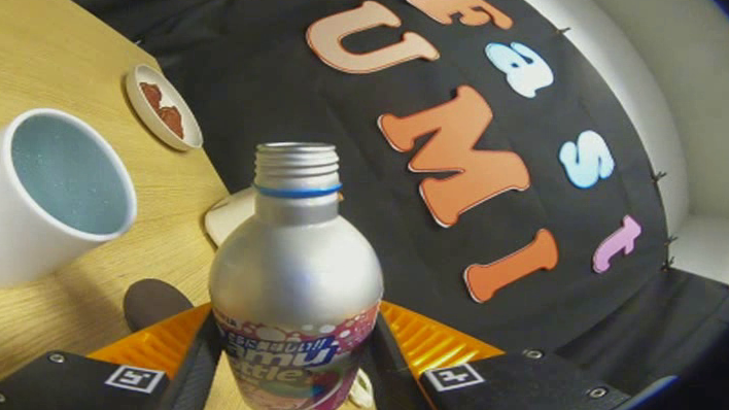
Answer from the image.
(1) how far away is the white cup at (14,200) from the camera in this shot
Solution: 0.063 m
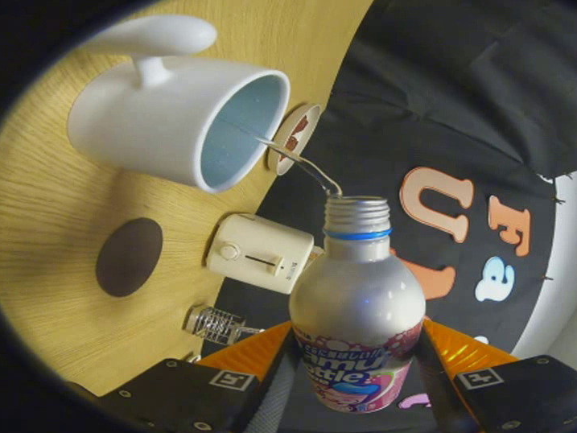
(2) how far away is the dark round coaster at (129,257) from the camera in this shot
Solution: 0.214 m
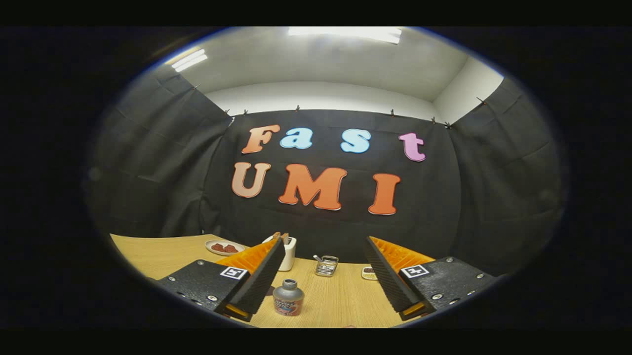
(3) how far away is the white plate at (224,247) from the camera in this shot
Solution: 0.699 m
